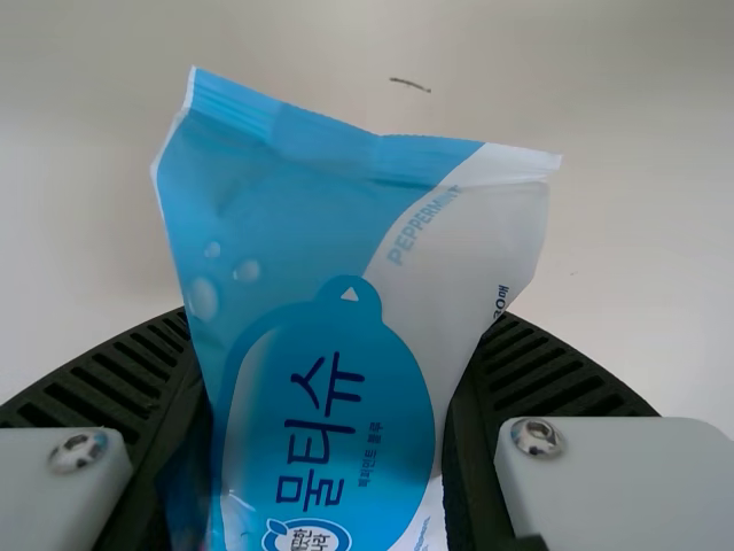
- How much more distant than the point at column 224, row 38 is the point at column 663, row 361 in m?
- 0.079 metres
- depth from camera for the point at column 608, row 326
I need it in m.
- 0.277 metres
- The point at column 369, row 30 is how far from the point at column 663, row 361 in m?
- 0.270 metres
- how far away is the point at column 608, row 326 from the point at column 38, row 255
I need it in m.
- 0.317 metres
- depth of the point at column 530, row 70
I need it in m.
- 0.238 metres
